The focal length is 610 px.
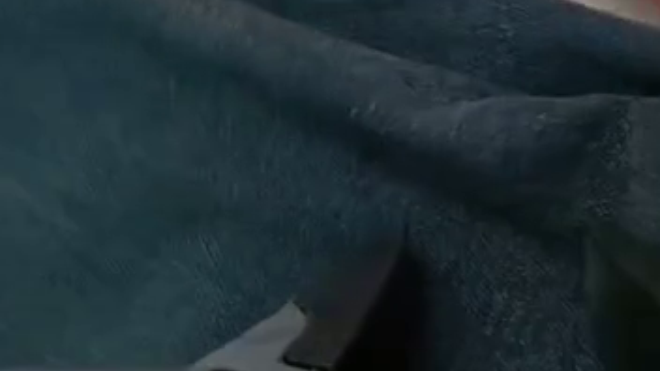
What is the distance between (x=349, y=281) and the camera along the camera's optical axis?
8.1cm

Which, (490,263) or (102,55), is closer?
(490,263)

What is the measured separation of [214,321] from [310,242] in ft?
0.084

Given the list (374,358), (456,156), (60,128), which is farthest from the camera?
(60,128)

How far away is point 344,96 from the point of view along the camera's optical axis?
0.139m

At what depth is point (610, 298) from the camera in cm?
9.8

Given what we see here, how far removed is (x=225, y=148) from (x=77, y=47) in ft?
0.196

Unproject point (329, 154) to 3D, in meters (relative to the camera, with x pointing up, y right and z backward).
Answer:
(0.007, 0.000, -0.139)

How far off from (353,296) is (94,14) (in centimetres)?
13.4

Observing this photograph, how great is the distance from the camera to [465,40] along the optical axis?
0.145m

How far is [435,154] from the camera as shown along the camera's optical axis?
0.124 metres

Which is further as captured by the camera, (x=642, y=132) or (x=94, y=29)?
(x=94, y=29)

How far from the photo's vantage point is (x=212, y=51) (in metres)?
0.159

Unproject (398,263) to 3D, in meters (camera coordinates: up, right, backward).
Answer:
(-0.014, 0.012, -0.107)

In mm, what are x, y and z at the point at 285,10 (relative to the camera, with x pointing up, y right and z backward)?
(49, -12, -170)

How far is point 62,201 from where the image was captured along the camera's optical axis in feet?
0.540

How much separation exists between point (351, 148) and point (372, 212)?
16mm

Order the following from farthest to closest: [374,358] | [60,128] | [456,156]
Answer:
[60,128], [456,156], [374,358]

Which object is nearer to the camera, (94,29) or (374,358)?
(374,358)

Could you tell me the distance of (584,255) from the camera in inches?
4.24

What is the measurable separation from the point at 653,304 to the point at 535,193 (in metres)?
0.040

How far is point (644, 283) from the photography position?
3.24 inches
